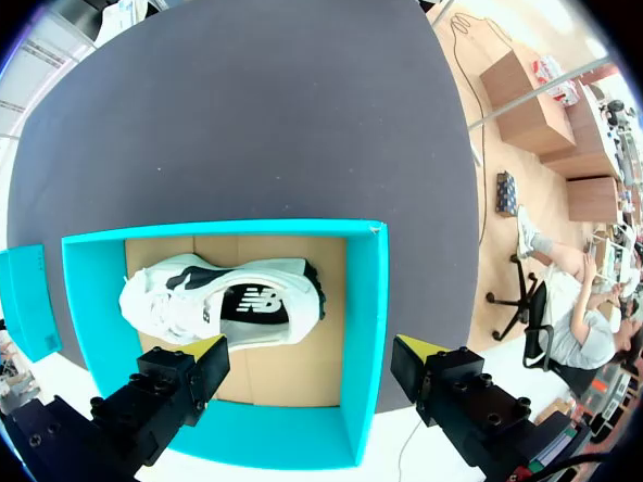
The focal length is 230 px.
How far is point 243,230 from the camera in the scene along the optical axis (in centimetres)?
16.3

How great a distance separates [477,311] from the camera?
1.15 meters

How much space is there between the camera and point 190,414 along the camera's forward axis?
0.06 meters

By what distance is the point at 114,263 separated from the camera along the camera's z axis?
250mm

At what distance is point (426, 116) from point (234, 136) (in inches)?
12.05

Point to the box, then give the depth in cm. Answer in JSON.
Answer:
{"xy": [363, 313], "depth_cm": 22.0}

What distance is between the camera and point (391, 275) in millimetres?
317

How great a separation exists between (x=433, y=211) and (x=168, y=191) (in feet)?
1.32

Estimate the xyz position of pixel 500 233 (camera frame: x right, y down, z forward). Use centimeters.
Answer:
(115.5, -6.1, 115.5)

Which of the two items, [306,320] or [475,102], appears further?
[475,102]

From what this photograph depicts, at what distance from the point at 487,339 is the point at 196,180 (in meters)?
1.75

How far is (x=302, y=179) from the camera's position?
302 mm

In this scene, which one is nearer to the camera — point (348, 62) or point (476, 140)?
point (348, 62)

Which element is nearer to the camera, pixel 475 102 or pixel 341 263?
pixel 341 263

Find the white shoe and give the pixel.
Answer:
[222, 305]

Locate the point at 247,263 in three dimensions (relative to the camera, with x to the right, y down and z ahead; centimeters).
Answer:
(-9.9, 2.9, 29.5)

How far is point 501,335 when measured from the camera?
3.672ft

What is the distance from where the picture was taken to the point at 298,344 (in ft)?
1.00

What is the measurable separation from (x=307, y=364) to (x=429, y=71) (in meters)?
0.56
